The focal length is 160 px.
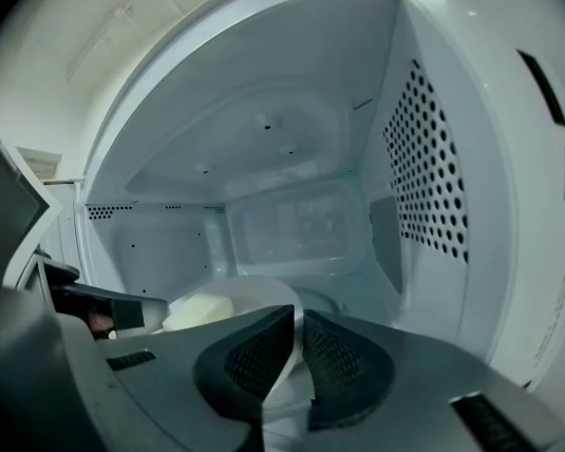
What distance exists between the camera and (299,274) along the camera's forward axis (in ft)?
1.032

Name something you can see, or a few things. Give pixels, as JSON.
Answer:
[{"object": "perforated side wall", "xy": [426, 173]}]

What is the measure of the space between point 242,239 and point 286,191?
0.476ft

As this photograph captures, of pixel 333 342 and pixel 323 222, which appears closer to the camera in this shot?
pixel 333 342

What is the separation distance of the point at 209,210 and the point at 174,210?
81 millimetres

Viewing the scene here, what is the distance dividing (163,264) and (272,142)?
241 mm

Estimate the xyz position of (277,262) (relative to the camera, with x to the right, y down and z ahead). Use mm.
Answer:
(-12, 77, 332)

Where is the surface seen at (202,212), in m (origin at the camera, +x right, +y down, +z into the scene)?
(-0.160, -0.027, 0.305)

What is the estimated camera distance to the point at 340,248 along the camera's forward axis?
0.921ft

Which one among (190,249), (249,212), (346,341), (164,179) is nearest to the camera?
(346,341)

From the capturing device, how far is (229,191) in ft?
0.942

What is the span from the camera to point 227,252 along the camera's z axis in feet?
1.146

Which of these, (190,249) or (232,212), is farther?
(232,212)

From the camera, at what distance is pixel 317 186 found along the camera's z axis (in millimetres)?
282

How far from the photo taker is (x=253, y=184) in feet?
0.890

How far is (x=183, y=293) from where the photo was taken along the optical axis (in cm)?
24.3

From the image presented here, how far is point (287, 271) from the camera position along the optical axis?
32.4 cm

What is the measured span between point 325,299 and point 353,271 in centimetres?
9.8
